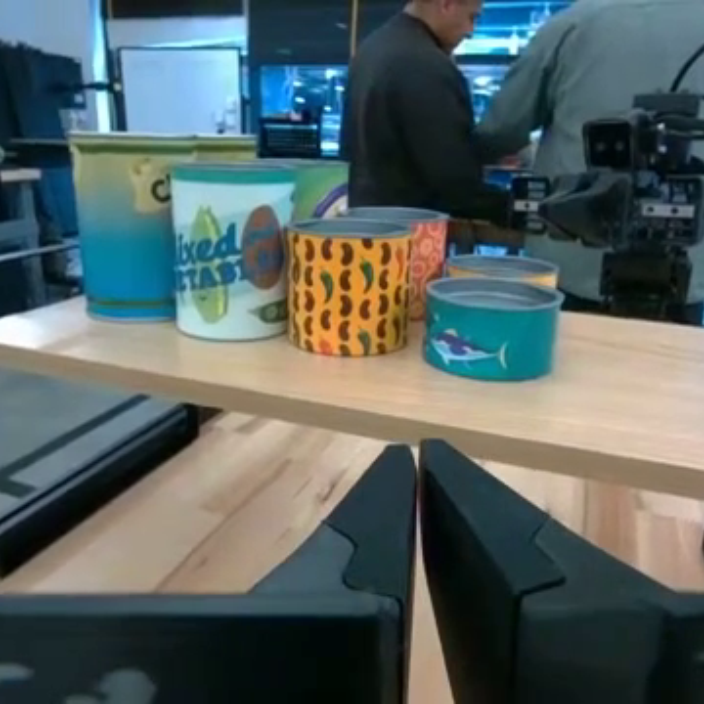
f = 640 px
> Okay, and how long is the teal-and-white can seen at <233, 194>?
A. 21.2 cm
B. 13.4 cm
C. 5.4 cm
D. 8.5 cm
D. 8.5 cm
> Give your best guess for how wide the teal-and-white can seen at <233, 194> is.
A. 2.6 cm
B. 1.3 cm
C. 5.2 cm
C. 5.2 cm
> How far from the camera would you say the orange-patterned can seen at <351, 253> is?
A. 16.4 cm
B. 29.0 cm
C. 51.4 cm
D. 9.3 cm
B. 29.0 cm
